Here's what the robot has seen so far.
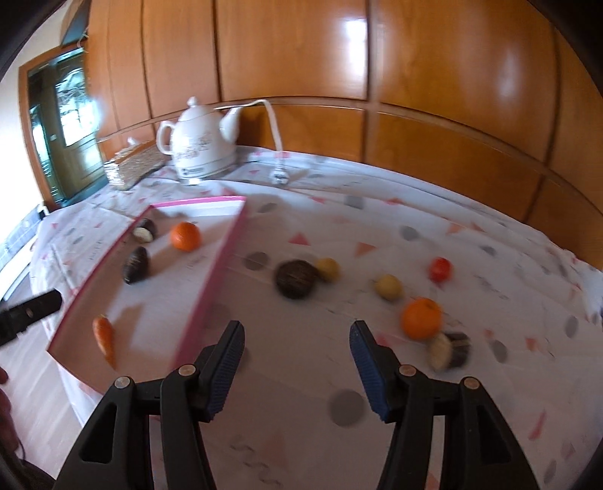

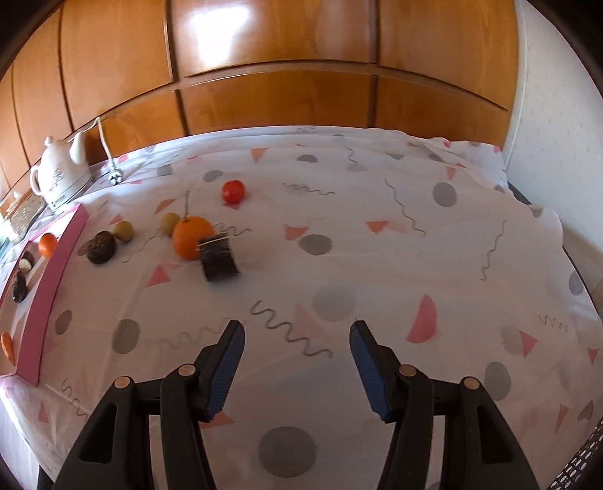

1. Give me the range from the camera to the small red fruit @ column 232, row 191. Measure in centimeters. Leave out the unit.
25.2
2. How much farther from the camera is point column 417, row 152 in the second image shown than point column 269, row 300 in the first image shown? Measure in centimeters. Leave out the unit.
13.6
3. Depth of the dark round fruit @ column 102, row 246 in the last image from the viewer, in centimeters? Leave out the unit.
18.8
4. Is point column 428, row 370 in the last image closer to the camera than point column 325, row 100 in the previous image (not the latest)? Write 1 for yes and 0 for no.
1
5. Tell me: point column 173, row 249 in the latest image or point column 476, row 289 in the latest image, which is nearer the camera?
point column 476, row 289 in the latest image
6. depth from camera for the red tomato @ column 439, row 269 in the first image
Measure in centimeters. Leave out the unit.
23.7
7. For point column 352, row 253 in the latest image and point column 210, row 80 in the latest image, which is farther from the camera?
point column 210, row 80 in the latest image
